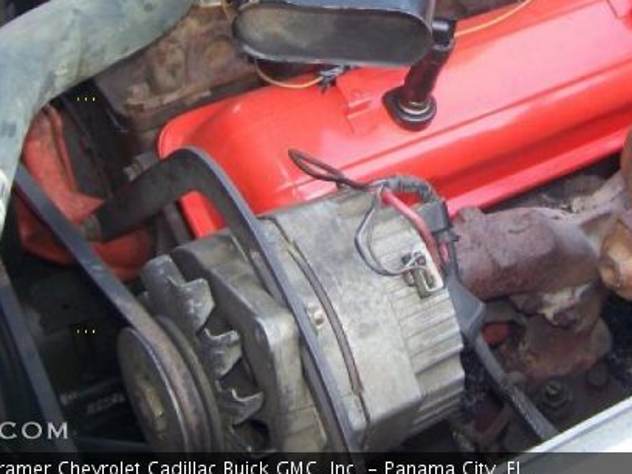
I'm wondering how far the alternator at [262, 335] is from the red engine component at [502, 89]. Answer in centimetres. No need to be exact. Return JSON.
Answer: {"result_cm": 32}
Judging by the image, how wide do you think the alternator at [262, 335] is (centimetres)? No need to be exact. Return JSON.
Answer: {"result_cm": 14}
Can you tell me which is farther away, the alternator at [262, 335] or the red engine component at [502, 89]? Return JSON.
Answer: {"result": "red engine component"}
